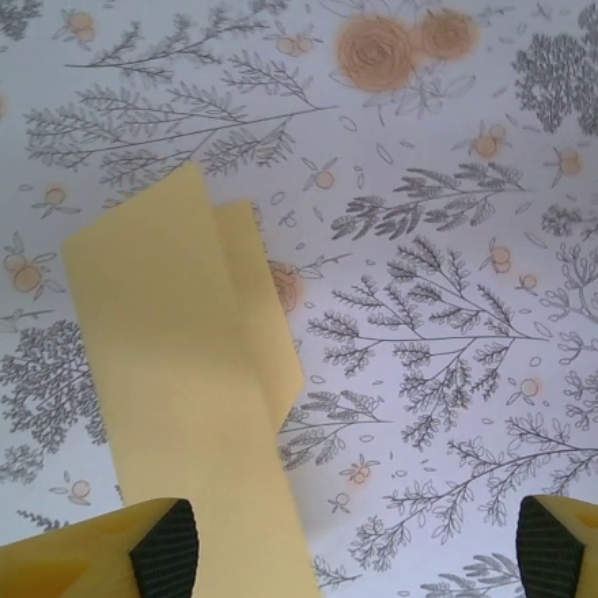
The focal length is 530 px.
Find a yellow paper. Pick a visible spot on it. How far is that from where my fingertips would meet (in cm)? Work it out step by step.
Where the fingertips would meet: at (356, 519), depth: about 9.4 cm
Yellow paper: at (273, 358), depth: about 25.7 cm
Forward = object depth - fingertip depth = 25.7 - 9.4 = 16.3 cm
Right of the fingertips: about -3.7 cm
Down from the fingertips: about -1.9 cm
Distance = sqrt(forward^2 + right^2 + down^2) = sqrt(16.3^2 + (-3.7)^2 + (-1.9)^2) = 16.8 cm
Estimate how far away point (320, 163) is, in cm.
27.3
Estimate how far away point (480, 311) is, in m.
0.27
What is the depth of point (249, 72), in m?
0.28
